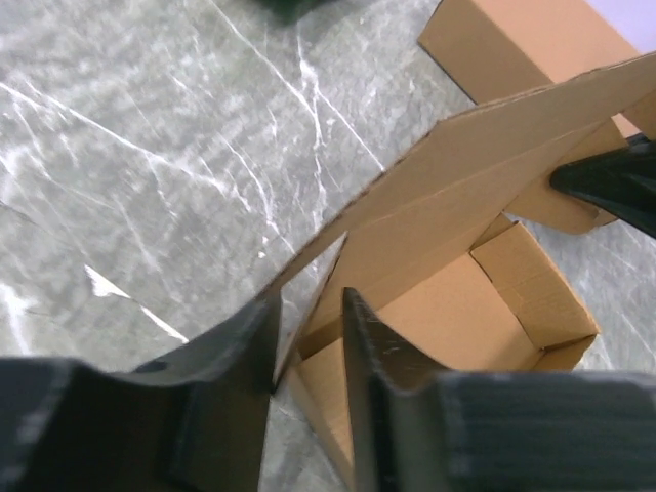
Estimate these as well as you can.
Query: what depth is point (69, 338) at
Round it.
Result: 20 cm
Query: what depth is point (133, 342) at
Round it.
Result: 21 cm
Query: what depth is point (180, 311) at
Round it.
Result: 23 cm
